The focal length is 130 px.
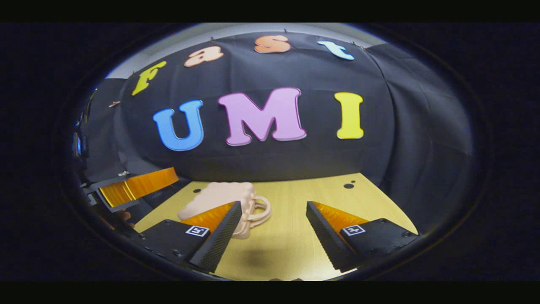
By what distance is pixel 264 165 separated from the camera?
24.12 inches

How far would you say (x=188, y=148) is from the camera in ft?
1.763

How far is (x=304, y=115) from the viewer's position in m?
0.487

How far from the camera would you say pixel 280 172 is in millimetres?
637

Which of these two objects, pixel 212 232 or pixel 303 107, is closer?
pixel 212 232

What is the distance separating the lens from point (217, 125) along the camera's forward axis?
0.499 meters

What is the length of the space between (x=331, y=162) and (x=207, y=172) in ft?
2.173

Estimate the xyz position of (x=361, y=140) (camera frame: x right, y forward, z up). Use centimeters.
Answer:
(49.8, 54.6, 13.2)

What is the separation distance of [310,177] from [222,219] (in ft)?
2.029

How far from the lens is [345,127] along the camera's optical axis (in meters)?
0.512

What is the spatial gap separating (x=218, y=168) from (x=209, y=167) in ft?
0.169

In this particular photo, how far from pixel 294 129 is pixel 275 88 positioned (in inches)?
8.48

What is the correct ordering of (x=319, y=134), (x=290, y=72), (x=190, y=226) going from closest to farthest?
(x=190, y=226) → (x=290, y=72) → (x=319, y=134)

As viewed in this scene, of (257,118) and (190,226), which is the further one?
(257,118)

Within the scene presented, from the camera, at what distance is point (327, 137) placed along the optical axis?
1.779 feet

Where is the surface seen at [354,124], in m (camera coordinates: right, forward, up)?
(0.421, 0.501, 0.214)

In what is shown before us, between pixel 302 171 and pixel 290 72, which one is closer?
pixel 290 72

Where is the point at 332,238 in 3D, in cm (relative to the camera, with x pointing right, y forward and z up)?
(4.5, 6.7, -6.3)

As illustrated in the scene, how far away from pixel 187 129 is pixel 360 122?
0.850 metres

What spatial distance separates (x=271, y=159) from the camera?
59.6 centimetres

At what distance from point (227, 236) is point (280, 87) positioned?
0.529 meters

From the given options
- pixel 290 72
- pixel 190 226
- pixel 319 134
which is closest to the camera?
pixel 190 226

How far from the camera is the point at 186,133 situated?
49.3cm
